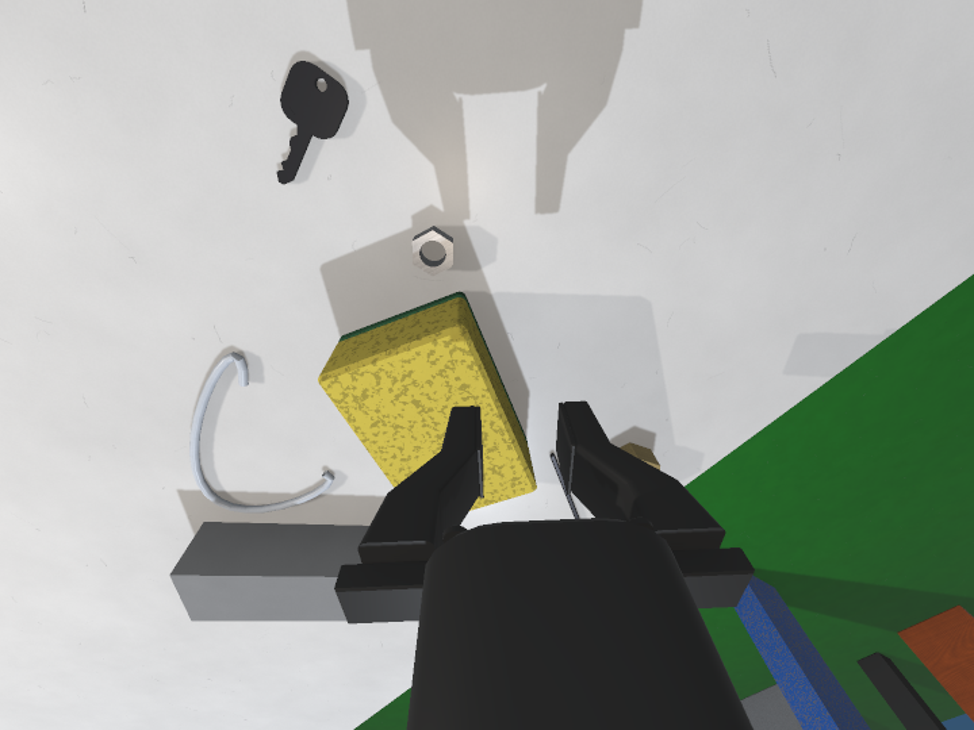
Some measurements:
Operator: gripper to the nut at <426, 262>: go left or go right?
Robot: left
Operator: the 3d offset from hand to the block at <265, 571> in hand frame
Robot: left 132 millimeters, down 125 millimeters, forward 32 millimeters
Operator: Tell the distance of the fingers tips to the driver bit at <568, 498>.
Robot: 135 millimeters
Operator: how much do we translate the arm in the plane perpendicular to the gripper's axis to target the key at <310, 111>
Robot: left 70 millimeters, up 90 millimeters
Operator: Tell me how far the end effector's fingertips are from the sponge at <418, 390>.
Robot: 47 millimeters
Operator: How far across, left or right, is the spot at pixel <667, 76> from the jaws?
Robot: right 55 millimeters
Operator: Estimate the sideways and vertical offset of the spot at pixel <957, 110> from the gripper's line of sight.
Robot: right 169 millimeters, up 91 millimeters
